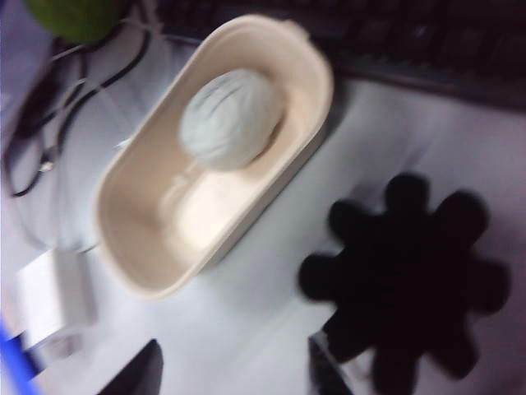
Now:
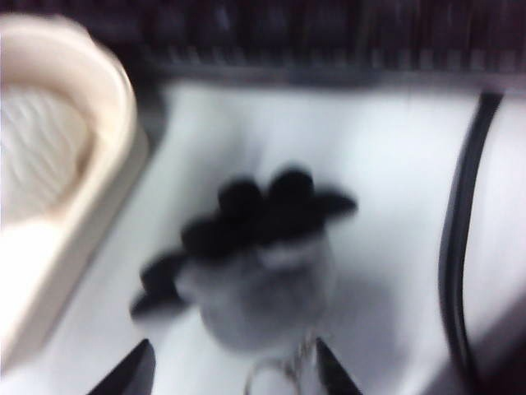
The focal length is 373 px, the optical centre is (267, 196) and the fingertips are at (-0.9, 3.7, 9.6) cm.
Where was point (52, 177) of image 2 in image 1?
[254, 143]
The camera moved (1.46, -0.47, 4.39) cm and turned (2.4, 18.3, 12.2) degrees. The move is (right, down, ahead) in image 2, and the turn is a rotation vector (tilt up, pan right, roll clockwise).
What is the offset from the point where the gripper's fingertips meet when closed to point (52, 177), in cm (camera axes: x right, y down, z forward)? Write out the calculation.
In image 1: (254, 143)
Lens distortion: small
Corrected for the turn = (254, 143) rotated by (-2.4, -18.3, -12.2) degrees = (120, 173)
Parallax in x = 120 - 52 = 68 px
Pixels from centre = 120 - 267 = -147 px
Depth = (focal length × move right - pixels from centre × move ahead) / parallax = (373 × 1.46 - (-147) × 4.39) / 68 = (544.58 - (-645.33)) / 68 = 1189.91 / 68 = 17.5 cm
Right of the camera = (x - centre x) × depth / focal length = (52 - 267) × 17.5 / 373 = -10.1 cm
Down from the camera = (y - centre y) × depth / focal length = (177 - 196) × 17.5 / 373 = -0.9 cm
Offset = (right, down, depth) - fingertips = (-10.1, -0.9, 17.5) - (-0.9, 3.7, 9.6) = (-9.2, -4.6, 7.9) cm
Would closing now pinch that exact spot? no
